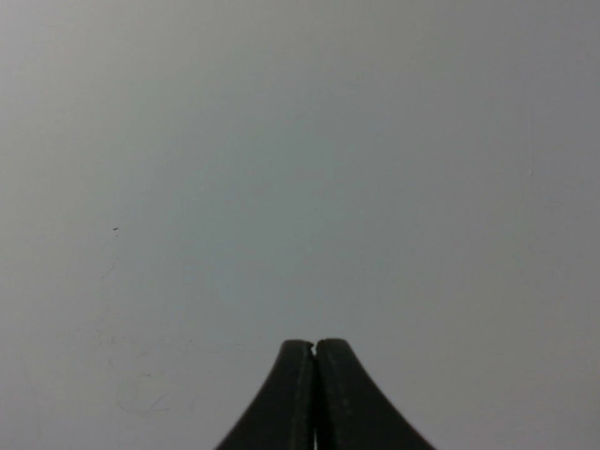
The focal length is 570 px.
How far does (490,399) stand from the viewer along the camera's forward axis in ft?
2.077

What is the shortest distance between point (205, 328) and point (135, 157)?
0.203 m

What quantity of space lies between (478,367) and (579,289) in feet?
0.452

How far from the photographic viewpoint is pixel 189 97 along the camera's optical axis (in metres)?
0.602

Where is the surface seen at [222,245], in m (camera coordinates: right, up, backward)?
(-0.085, -0.023, -0.622)

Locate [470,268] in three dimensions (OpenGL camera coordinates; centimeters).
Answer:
(18.6, -4.7, -61.9)

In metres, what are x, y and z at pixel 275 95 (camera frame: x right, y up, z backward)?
(-0.025, 0.136, -0.600)

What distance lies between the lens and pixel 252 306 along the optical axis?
24.74 inches

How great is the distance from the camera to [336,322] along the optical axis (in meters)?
0.628

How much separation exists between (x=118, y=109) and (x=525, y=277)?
474 millimetres

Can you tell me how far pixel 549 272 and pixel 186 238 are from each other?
1.301 ft

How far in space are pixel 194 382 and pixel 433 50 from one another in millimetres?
443

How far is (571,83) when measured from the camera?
595mm

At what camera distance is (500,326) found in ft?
2.051

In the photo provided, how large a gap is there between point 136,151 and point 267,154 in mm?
141

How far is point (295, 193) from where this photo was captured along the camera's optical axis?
24.12 inches

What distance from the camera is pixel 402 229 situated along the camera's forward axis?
615 mm

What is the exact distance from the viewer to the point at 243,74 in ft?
1.962
